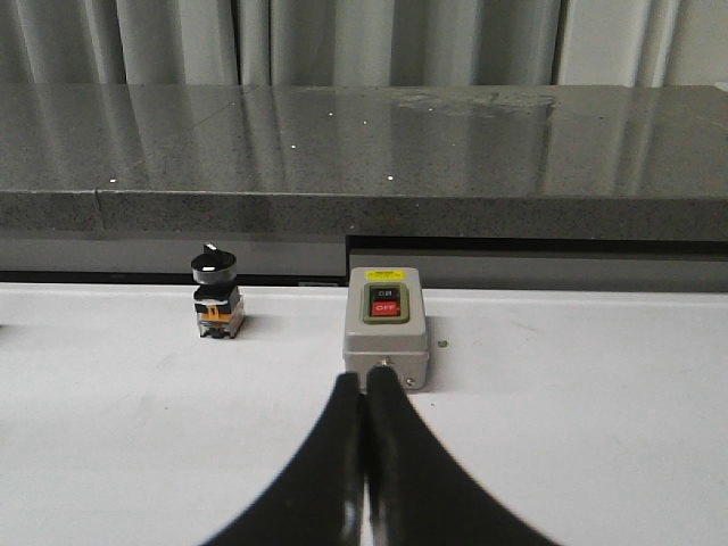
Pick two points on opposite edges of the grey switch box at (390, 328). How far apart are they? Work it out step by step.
Physical span ≈ 5.5 cm
Edge pixels: (345, 328), (425, 328)
Span in pixels = 425 - 345 = 80 px
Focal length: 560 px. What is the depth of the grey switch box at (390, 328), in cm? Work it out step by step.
Distance from the camera = focal length × physical span / span in pixels = 560 × 5.5 / 80 = 38.5 cm
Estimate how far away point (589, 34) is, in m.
1.009
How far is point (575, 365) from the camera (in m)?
0.425
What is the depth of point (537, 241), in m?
0.512
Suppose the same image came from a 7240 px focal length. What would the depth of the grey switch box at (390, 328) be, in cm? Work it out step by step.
Distance from the camera = focal length × physical span / span in pixels = 7240 × 5.5 / 80 = 497.8 cm
